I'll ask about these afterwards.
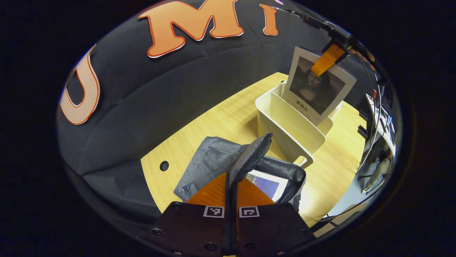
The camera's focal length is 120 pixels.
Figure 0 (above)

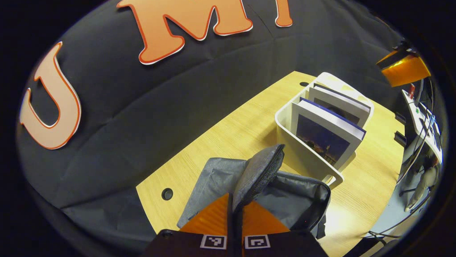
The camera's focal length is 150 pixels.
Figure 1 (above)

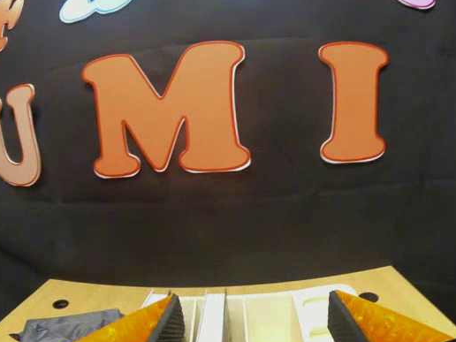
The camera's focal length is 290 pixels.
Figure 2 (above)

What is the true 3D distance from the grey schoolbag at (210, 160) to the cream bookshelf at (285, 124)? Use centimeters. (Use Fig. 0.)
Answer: 31.4 cm
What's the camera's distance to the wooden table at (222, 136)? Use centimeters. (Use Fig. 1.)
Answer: 58.4 cm
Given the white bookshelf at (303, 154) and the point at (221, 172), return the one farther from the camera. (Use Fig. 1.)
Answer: the point at (221, 172)
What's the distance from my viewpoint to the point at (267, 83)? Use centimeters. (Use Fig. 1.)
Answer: 68.0 cm
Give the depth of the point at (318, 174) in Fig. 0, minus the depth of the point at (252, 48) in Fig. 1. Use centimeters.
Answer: -17.4 cm
